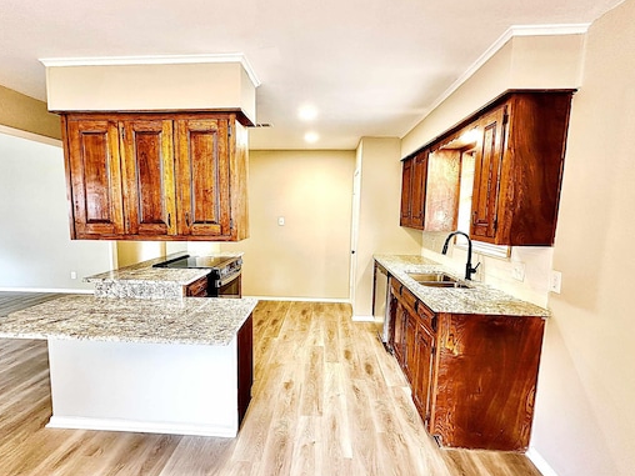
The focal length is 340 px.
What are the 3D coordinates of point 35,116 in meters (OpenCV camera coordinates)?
(-2.67, -1.14, 3.11)

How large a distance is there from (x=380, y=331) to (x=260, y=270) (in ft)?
7.56

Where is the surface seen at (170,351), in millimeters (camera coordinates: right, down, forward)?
(-970, 750, 2147)

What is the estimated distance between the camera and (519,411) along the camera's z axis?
209 centimetres

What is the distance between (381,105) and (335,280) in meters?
3.07

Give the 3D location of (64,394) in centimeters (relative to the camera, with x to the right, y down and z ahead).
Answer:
(-175, 108, 221)

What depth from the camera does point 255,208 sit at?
5.47m

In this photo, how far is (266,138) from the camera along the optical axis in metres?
4.58

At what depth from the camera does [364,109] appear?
10.6 ft

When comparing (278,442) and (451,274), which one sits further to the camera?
(451,274)

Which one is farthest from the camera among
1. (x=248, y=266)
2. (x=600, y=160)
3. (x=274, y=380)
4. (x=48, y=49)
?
(x=248, y=266)

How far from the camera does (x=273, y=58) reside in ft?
7.14

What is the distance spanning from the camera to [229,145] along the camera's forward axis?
7.61 ft

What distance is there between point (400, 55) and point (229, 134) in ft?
3.97

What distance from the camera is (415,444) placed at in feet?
7.14

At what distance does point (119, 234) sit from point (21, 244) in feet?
16.0

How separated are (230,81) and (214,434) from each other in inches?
91.9

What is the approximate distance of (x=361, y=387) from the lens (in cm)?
287

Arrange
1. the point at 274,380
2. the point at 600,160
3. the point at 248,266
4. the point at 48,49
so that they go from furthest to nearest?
the point at 248,266, the point at 274,380, the point at 48,49, the point at 600,160

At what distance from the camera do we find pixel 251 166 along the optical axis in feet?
17.9

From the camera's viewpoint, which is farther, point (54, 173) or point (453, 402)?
point (54, 173)

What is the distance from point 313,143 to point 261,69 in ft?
8.42

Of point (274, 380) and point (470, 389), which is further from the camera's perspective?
point (274, 380)
